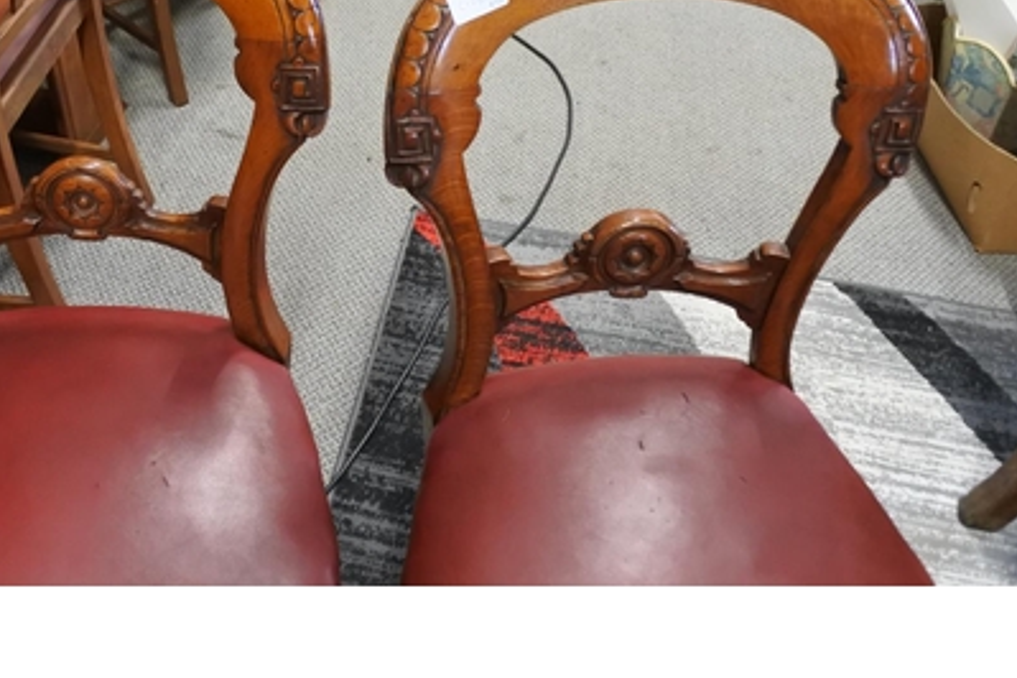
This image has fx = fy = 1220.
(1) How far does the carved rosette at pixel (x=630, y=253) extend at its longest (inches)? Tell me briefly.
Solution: About 3.9 inches.
